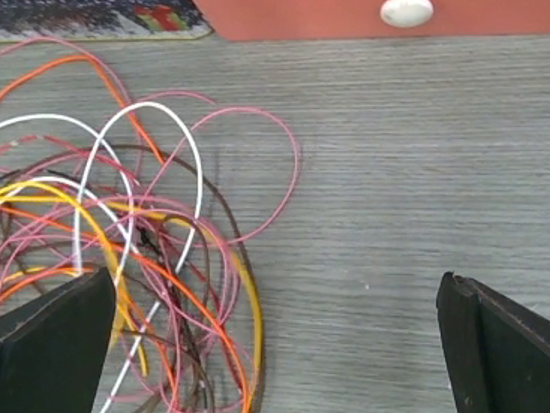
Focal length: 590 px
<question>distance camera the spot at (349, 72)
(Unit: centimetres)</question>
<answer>28.2 centimetres</answer>
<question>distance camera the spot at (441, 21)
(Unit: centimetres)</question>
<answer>25.9 centimetres</answer>
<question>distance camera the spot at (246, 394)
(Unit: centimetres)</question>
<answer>24.9 centimetres</answer>
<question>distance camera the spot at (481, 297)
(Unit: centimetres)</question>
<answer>12.7 centimetres</answer>
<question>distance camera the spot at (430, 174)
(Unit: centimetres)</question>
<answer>26.5 centimetres</answer>
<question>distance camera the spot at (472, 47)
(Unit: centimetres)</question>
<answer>27.1 centimetres</answer>
